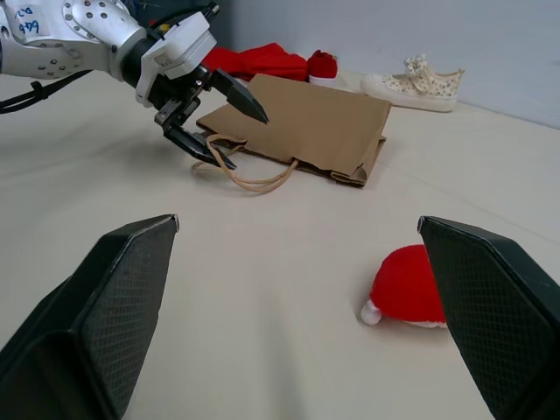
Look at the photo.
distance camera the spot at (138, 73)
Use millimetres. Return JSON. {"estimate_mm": 307}
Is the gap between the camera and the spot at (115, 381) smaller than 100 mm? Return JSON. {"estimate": true}
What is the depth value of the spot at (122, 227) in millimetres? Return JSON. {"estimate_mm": 87}
